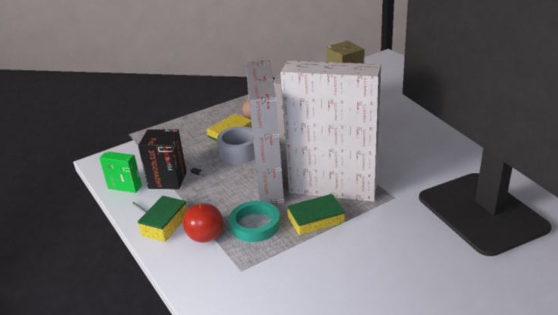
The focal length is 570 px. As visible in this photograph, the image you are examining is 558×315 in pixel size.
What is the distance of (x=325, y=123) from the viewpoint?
1.12 meters

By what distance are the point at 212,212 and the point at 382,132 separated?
0.54 meters

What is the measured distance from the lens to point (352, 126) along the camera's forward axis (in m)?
1.11

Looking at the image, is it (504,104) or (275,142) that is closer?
(504,104)

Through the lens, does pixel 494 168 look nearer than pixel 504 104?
No

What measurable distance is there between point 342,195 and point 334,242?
142 millimetres

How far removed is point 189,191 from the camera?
127.4 cm

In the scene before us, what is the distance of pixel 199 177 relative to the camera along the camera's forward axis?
131.7 cm

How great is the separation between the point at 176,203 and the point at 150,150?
0.462ft

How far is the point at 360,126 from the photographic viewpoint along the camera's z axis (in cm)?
110.7

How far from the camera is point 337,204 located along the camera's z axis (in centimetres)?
115.0

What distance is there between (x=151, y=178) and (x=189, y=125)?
291 millimetres

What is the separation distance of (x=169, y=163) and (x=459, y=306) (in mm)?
661

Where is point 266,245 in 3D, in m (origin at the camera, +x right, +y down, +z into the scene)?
(-0.025, 0.173, 1.105)

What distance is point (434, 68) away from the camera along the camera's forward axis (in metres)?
1.15

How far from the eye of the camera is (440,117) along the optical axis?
1.18 metres

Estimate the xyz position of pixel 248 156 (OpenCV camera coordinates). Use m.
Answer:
(-0.074, -0.002, 1.348)

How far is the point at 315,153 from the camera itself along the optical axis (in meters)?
1.17

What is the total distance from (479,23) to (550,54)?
0.16 meters

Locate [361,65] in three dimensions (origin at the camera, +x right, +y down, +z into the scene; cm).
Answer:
(15.9, -17.5, 108.3)
